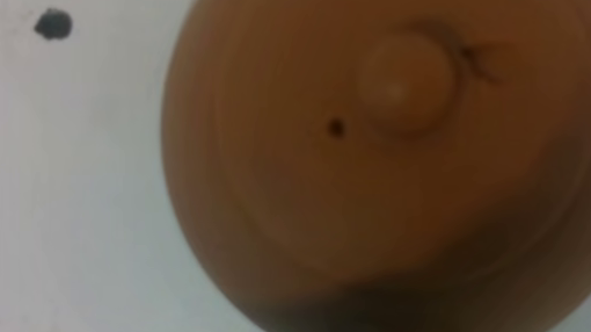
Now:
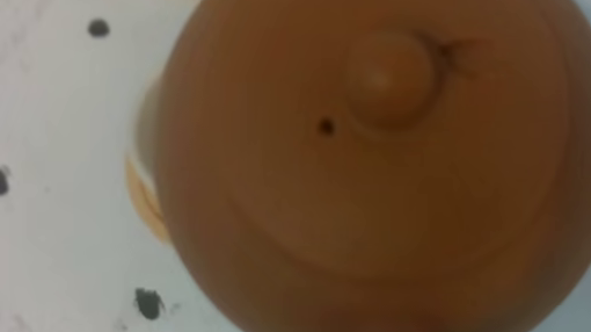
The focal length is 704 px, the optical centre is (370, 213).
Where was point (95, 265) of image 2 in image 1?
out of view
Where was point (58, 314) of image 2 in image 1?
out of view
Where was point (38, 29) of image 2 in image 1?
out of view
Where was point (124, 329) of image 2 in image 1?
out of view
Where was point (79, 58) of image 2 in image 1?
out of view
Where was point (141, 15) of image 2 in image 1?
out of view
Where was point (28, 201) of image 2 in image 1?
out of view
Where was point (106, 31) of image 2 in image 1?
out of view
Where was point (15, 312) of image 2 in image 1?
out of view
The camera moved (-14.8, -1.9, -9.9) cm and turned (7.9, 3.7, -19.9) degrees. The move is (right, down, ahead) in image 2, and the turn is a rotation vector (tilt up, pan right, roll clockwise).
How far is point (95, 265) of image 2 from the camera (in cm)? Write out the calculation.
In image 1: out of view, so can't triangulate
Estimated depth ~ 26.2 cm
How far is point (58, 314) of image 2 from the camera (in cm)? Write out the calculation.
In image 1: out of view, so can't triangulate
Estimated depth ~ 26.0 cm
